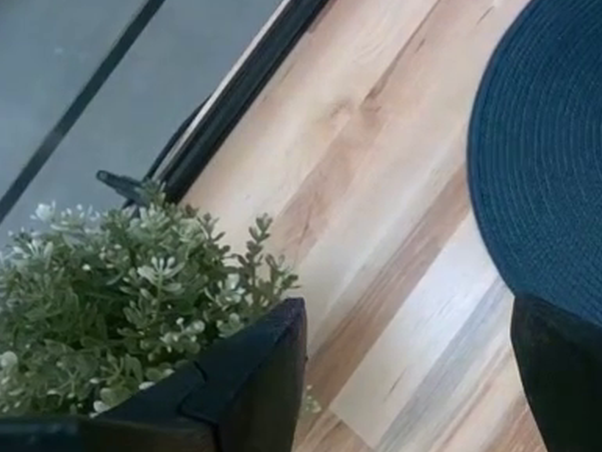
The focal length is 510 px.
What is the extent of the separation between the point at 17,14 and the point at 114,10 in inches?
21.29

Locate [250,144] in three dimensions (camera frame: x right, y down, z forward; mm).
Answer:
(-43, -73, 467)

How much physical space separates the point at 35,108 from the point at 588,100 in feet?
6.869

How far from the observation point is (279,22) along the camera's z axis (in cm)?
46.8

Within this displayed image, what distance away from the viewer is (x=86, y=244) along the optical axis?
25.7cm

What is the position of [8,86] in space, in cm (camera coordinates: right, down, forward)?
(-113.8, -54.6, 213.1)

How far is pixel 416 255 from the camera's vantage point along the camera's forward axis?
37.4 centimetres

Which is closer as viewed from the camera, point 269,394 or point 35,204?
point 269,394

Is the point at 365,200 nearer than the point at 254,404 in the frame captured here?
No

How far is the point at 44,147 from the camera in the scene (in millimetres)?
1945

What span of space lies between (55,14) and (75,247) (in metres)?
2.225

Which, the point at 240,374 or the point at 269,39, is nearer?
the point at 240,374

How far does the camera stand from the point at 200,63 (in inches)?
67.66

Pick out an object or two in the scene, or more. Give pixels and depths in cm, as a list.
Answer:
- potted plant (91, 313): 24.3 cm

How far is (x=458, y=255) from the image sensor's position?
360 mm

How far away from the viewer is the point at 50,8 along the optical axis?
7.052 ft

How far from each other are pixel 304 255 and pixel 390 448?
159mm

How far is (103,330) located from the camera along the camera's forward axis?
242mm
